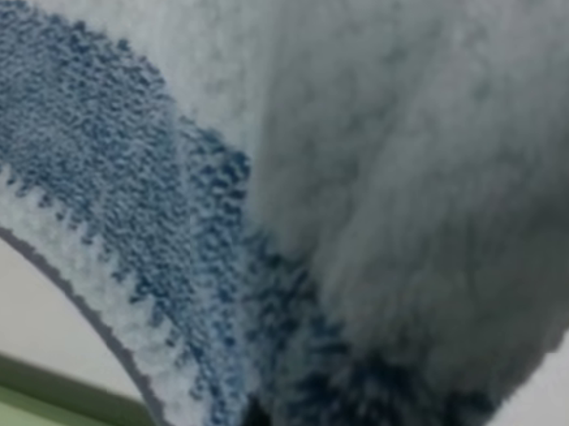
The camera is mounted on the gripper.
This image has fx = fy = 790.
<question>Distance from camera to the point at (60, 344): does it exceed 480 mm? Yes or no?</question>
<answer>No.</answer>
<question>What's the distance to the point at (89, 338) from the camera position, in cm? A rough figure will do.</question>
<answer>28 cm.</answer>
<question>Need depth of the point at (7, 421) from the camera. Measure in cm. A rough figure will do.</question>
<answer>30 cm.</answer>
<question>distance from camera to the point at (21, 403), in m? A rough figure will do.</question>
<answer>0.30 m.</answer>
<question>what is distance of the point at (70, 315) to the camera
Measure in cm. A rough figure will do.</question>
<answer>28 cm.</answer>
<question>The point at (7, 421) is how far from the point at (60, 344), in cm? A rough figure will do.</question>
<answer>5 cm.</answer>
